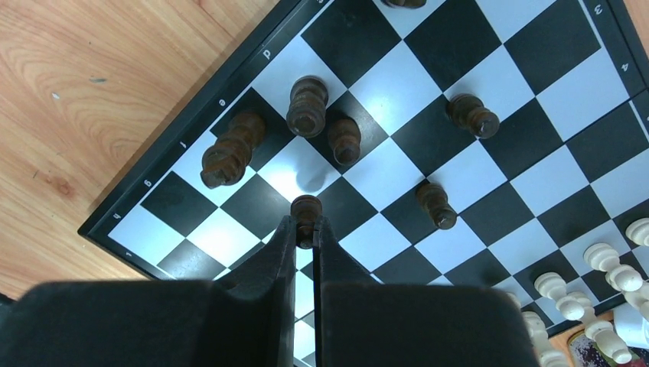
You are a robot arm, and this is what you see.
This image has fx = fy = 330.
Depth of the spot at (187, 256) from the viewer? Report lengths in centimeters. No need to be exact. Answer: Estimated at 20 cm.
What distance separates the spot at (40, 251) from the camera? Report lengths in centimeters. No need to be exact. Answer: Close to 22 cm.
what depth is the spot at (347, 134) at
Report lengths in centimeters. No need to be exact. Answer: It's roughly 15 cm from the lens.
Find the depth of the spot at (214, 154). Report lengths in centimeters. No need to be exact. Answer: That's 12 cm.
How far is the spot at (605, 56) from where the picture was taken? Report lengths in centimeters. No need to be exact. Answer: Roughly 15 cm from the viewpoint.
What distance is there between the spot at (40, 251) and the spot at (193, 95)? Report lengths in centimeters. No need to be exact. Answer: approx 16 cm
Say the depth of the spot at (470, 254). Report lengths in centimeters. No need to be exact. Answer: Estimated at 20 cm.
